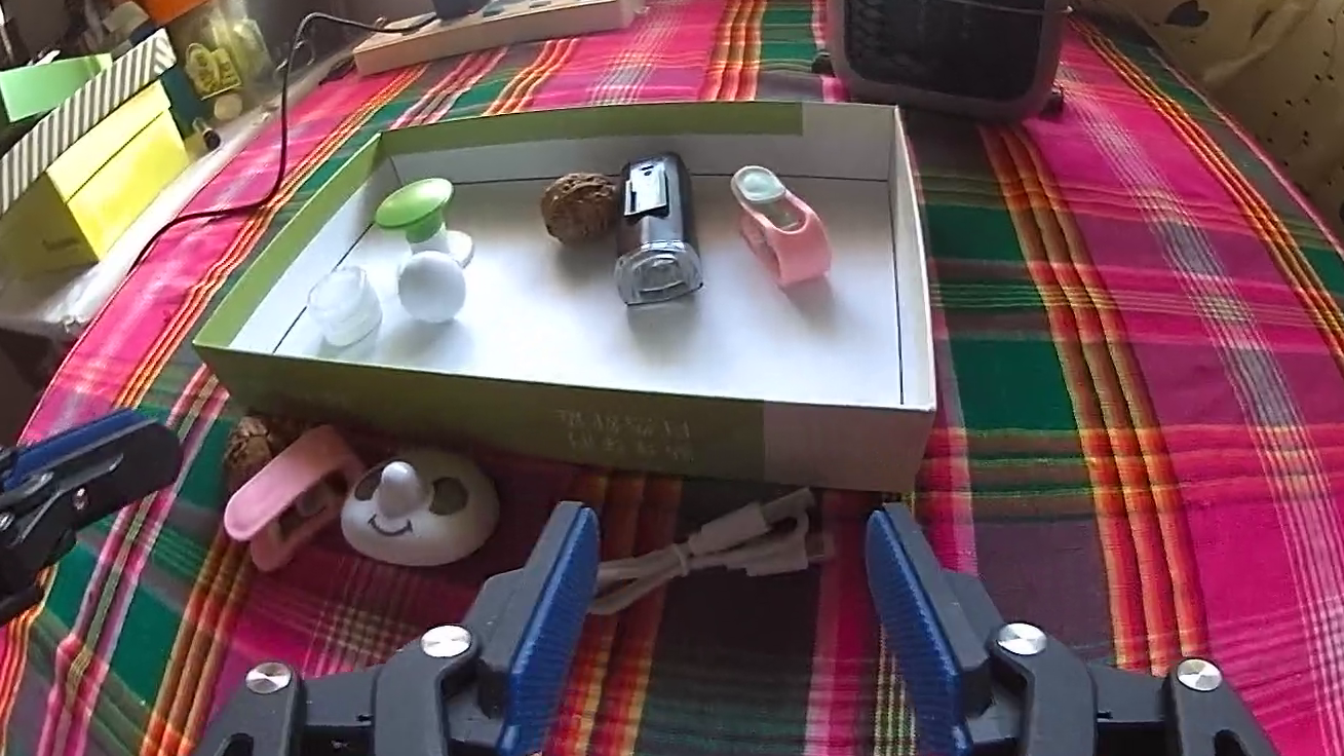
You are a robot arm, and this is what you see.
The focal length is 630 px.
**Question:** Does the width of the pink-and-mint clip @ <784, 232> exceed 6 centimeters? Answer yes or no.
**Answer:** No

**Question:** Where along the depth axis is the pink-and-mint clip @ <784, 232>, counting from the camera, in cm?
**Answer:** 19.6 centimeters

